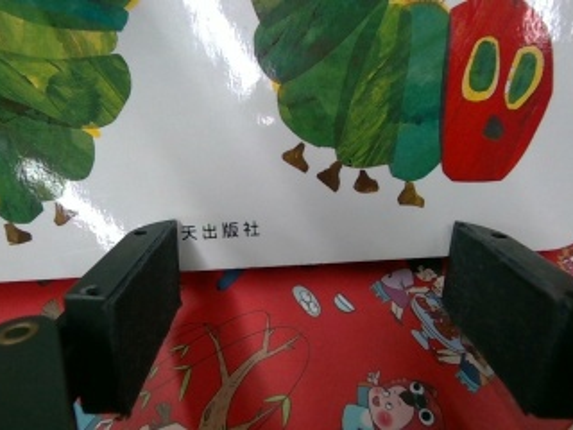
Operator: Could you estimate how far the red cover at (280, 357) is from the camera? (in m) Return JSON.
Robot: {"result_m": 0.101}
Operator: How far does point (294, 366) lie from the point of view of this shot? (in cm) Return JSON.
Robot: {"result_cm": 9.9}
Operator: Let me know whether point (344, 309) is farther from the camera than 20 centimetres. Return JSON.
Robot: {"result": false}
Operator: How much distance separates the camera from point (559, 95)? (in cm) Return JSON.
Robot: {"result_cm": 8.5}
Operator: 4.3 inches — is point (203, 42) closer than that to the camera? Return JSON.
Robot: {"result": true}
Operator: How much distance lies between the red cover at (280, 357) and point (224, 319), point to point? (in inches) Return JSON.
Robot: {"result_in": 0.7}
